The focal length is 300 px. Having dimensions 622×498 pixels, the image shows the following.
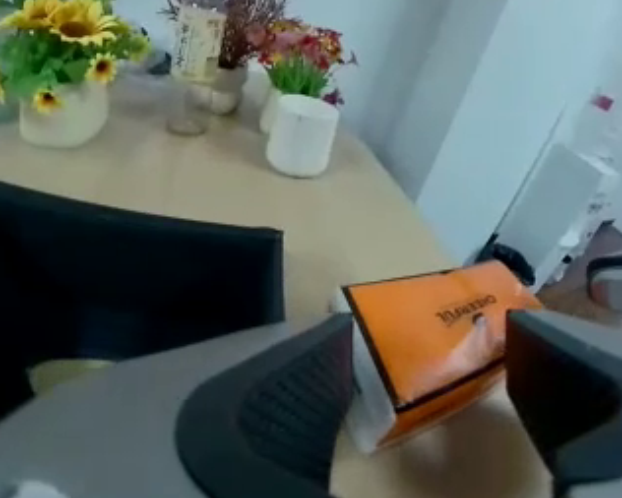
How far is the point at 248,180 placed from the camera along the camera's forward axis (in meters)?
0.38

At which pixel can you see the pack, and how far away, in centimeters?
(426, 347), 16.5 centimeters

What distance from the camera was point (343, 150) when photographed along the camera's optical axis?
0.51 m

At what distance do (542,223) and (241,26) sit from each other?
133.3 cm

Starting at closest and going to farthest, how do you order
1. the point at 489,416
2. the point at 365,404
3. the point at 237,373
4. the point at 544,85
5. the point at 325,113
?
1. the point at 237,373
2. the point at 365,404
3. the point at 489,416
4. the point at 325,113
5. the point at 544,85

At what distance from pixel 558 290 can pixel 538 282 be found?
40.5cm

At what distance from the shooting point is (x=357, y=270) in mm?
306

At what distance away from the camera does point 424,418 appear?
15.8 cm

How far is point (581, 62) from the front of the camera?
0.59 meters

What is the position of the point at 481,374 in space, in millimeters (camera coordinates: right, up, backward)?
(93, -80, -156)

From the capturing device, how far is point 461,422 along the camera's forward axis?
0.661ft

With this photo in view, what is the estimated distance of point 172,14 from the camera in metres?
0.39

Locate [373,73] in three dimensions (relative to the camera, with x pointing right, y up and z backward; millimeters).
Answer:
(162, 542, -815)

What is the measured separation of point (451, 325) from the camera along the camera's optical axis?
17.6 cm

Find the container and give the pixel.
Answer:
(58,288)

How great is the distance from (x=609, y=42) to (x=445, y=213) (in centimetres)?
144.2

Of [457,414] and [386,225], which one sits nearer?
[457,414]

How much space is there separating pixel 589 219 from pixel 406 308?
4.604 feet

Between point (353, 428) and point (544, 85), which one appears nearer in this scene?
point (353, 428)
